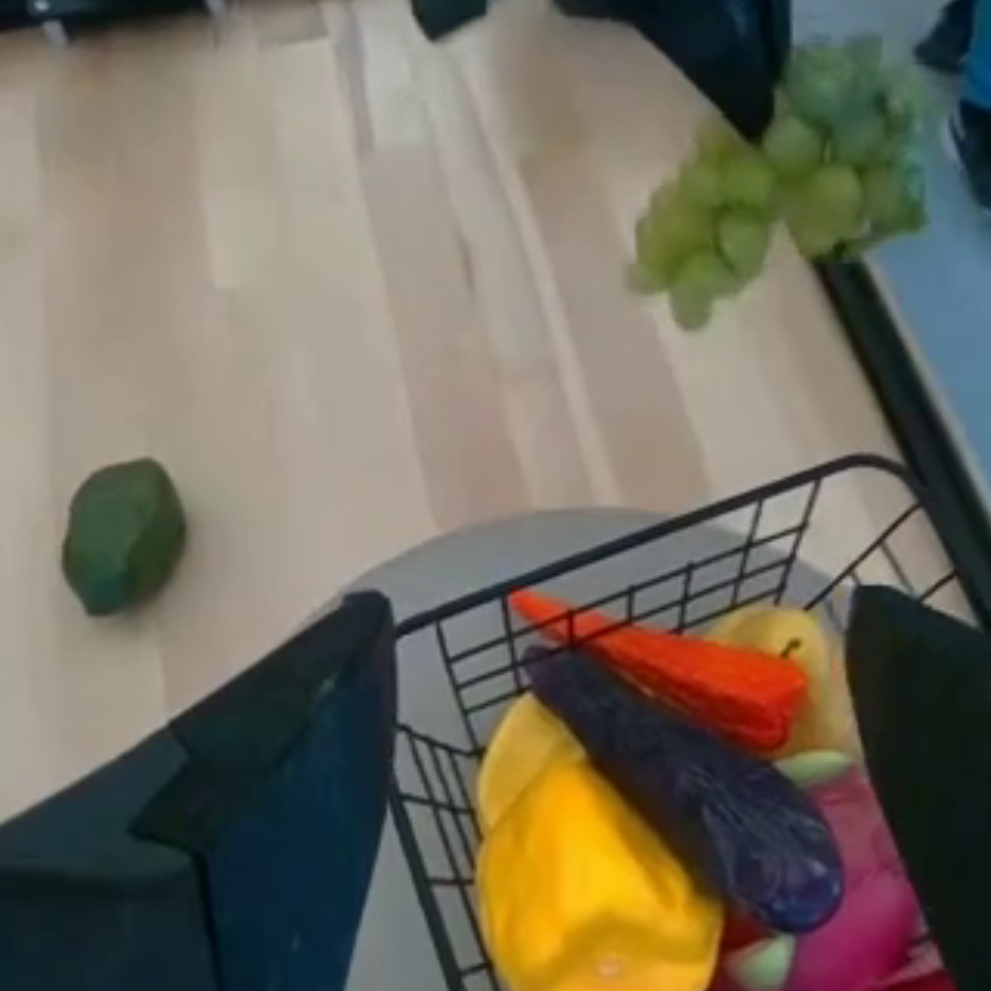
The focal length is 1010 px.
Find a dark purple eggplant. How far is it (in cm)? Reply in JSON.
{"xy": [732, 816], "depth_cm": 30.8}
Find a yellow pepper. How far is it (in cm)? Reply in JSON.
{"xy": [602, 924], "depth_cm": 31.0}
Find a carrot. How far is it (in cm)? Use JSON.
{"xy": [738, 689], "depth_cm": 36.8}
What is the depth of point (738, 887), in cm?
30.0
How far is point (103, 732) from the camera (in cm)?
45.5
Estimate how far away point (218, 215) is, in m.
0.595
